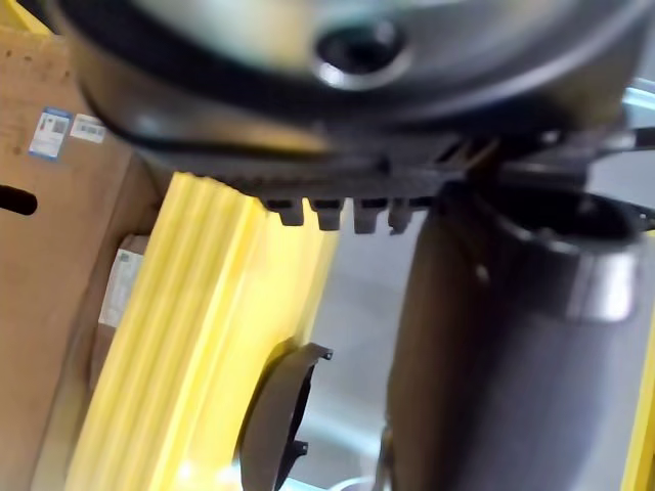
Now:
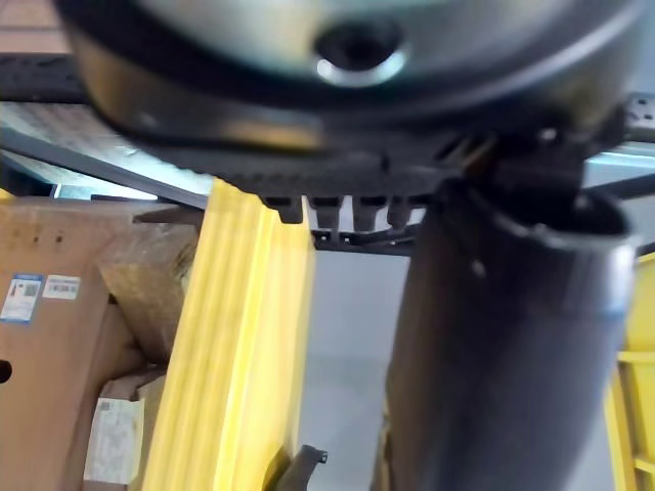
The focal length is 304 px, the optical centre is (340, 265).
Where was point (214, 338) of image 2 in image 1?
hidden
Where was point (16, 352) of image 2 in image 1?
[42, 187]
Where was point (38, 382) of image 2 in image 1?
[61, 220]
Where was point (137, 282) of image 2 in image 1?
hidden
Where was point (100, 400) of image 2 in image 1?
[120, 251]
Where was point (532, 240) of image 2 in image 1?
on the gripper
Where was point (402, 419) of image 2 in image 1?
on the gripper
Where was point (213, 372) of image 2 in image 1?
[215, 199]
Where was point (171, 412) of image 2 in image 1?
[162, 234]
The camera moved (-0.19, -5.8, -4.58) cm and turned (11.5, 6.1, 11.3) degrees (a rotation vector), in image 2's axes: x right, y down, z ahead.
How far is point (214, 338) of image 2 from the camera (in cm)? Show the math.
Same point in image 1: hidden, so can't triangulate
Estimated depth ≈ 20.5 cm
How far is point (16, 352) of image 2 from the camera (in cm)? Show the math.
Same point in image 1: (42, 187)
Lens distortion: small
Without the rotation = (42, 187) rotated by (-11.5, -6.1, -11.3) degrees = (-29, 313)
Shift in x = -29 − 16 = -45 px
Pixels from centre = -29 − 340 = -369 px
Depth = (focal length × move right − pixels from centre × move ahead) / shift = (304 × (-0.19) − (-369) × (-4.58)) / (-45) = (-57.76 − 1690.02) / (-45) = -1747.78 / (-45) = 38.8 cm
